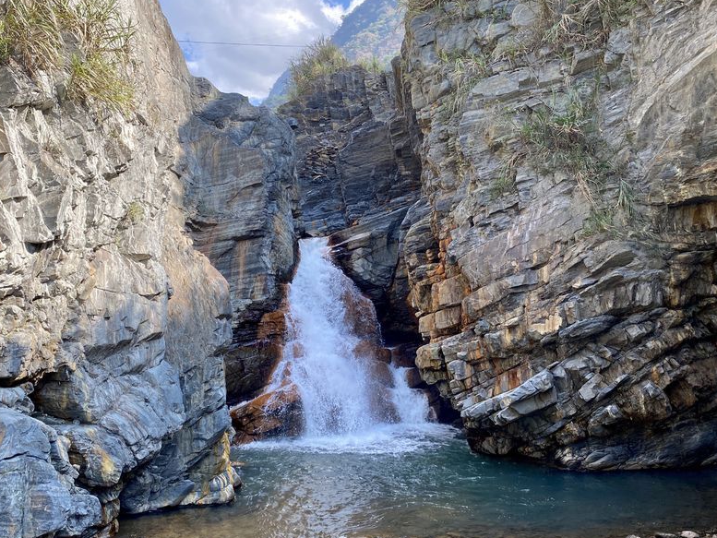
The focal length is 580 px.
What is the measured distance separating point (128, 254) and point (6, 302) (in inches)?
98.0

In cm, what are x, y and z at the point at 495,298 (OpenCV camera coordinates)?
(270, 58, 1141)

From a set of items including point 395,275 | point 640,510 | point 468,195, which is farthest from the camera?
point 395,275

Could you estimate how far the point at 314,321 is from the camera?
53.7 feet

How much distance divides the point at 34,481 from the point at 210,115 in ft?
37.3

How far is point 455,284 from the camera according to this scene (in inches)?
491

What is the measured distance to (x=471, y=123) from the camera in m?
12.8

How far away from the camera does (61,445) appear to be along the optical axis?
639 centimetres

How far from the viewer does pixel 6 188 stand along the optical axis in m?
6.61

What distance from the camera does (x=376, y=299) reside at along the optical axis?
17.1 metres

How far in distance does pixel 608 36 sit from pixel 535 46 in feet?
4.81

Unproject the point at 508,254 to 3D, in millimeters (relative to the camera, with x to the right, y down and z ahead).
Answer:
(2949, -286, 11431)

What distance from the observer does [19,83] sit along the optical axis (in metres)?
7.03

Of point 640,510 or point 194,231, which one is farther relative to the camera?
point 194,231

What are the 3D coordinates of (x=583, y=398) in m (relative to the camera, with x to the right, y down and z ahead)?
(4.00, 2.30, 10.28)

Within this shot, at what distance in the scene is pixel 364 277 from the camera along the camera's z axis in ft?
55.8

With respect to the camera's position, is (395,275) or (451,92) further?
(395,275)

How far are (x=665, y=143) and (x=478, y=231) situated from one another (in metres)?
3.72

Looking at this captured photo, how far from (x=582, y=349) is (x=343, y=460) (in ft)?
16.8

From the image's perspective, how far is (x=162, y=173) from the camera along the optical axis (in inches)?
453

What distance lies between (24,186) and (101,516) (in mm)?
4177

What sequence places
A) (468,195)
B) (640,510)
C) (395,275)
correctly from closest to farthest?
1. (640,510)
2. (468,195)
3. (395,275)

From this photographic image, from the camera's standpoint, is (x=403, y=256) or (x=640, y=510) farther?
(x=403, y=256)
